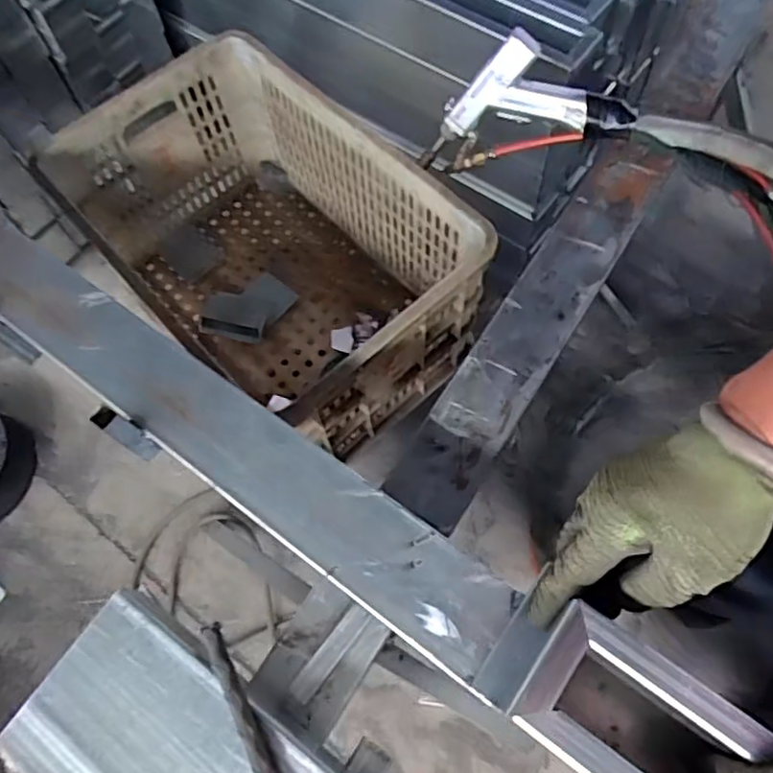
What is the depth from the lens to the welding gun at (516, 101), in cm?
79.4
